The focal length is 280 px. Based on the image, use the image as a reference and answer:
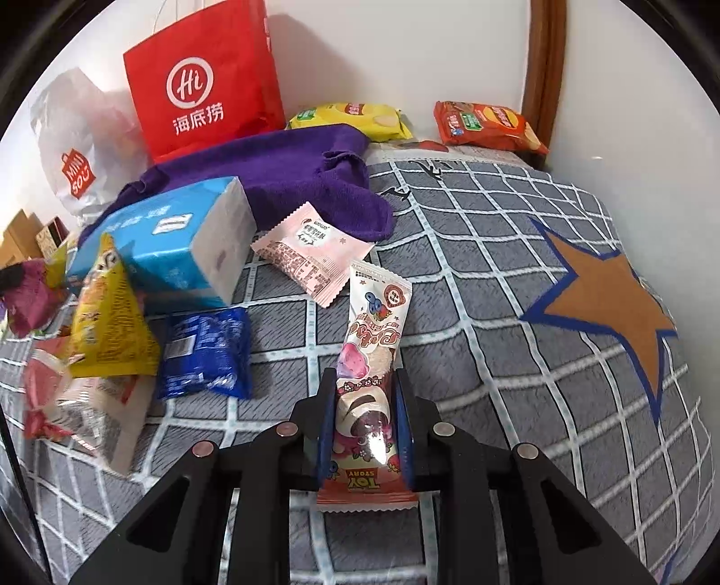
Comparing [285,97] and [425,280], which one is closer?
[425,280]

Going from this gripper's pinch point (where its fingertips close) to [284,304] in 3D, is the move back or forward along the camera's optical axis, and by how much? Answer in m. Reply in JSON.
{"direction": "forward", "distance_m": 0.032}

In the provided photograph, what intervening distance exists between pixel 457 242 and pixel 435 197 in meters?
0.066

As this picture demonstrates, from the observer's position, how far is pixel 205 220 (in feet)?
0.434

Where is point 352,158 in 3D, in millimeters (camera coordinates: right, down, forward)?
(-11, -126, 214)

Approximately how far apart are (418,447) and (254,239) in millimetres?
193

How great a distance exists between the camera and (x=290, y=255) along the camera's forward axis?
170mm

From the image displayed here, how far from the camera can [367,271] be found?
13.4cm

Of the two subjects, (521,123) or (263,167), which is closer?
(263,167)

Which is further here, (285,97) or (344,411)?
(285,97)

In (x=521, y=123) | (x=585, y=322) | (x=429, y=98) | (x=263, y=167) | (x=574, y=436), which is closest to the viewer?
(x=574, y=436)

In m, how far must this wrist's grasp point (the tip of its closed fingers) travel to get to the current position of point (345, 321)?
0.038

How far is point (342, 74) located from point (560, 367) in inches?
19.67

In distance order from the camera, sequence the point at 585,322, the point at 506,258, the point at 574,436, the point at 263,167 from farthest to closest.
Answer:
the point at 263,167, the point at 506,258, the point at 585,322, the point at 574,436

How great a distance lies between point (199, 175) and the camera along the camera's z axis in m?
0.314

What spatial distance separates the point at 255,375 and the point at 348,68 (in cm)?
48.1

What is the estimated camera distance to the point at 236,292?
0.558 ft

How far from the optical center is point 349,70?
0.341m

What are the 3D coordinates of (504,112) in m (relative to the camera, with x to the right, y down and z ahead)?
(0.241, -0.337, 0.351)

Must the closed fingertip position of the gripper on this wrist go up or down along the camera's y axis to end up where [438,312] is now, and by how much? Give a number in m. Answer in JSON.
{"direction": "up", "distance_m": 0.033}

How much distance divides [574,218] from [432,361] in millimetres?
244

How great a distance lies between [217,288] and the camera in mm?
146

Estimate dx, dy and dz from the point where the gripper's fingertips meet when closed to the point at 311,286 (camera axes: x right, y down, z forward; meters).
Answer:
(-0.033, -0.048, 0.032)

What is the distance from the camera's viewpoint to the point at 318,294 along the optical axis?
16.1 centimetres

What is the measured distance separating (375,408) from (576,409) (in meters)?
0.103

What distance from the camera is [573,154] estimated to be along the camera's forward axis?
1.075 ft

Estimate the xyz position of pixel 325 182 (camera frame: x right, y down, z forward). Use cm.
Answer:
(-2.9, -9.0, 18.8)
